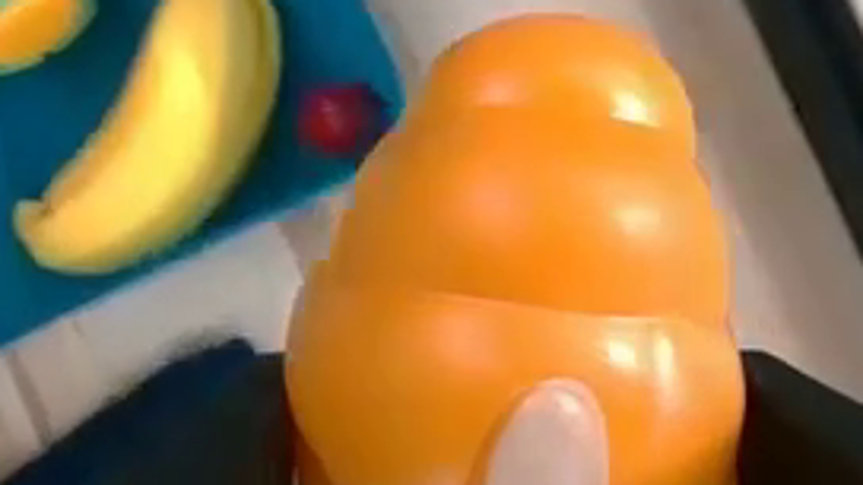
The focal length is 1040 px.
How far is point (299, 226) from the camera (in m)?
0.288
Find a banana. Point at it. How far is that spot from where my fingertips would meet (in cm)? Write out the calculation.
Where the fingertips would meet: at (527, 401), depth ≈ 10.9 cm
Banana: at (163, 118), depth ≈ 25.5 cm
Forward = object depth - fingertip depth = 25.5 - 10.9 = 14.6 cm
Right of the fingertips ≈ -7.6 cm
Down from the fingertips ≈ -4.5 cm
Total distance = √(forward² + right² + down²) = √(14.6² + (-7.6)² + (-4.5)²) = 17.1 cm
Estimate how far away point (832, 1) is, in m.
0.260
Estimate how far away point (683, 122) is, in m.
0.097
